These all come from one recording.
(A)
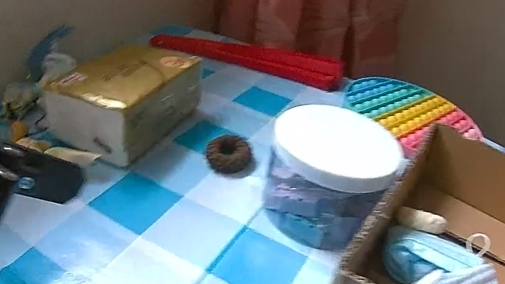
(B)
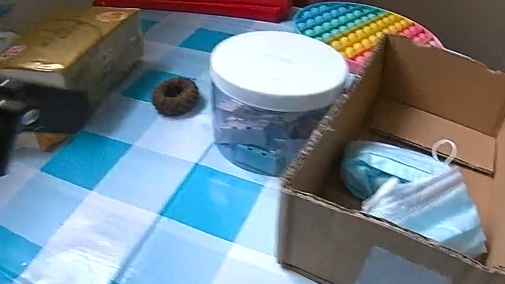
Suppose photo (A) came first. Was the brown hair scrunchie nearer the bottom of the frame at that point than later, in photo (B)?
yes

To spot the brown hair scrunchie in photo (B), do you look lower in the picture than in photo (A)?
no

